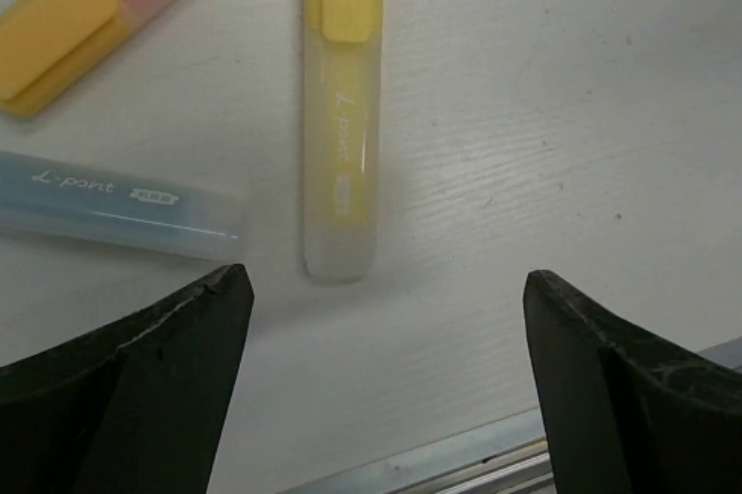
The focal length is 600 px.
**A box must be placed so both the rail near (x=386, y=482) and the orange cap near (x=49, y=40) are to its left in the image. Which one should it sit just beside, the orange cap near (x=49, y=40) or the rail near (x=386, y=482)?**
the rail

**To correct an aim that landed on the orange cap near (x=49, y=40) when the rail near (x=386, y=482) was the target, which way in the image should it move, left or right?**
right

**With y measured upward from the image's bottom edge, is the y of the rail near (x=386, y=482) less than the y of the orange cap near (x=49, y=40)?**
yes

